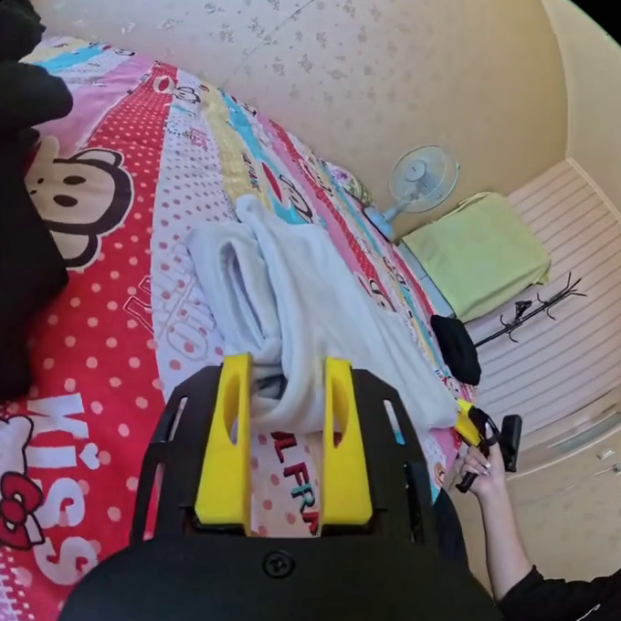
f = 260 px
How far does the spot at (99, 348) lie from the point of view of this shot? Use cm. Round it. About 13 cm from the camera.
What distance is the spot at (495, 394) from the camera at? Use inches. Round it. The spot at (495, 394) sits about 82 in away.
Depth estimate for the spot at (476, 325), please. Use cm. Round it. About 222 cm from the camera.
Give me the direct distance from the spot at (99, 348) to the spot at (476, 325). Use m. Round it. It's about 2.72 m.
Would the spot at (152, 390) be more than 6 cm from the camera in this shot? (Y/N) Y
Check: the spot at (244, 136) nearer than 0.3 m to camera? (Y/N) N
